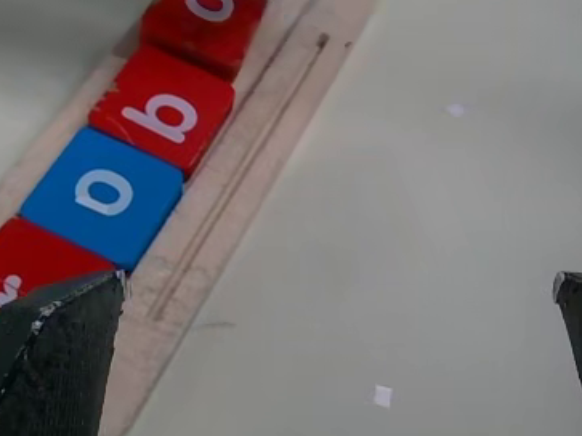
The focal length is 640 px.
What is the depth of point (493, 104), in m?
0.202
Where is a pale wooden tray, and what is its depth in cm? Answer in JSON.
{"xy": [321, 4], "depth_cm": 20.7}
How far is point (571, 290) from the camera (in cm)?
9.8
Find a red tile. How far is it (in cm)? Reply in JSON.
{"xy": [164, 108], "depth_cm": 17.5}
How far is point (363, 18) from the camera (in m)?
0.208
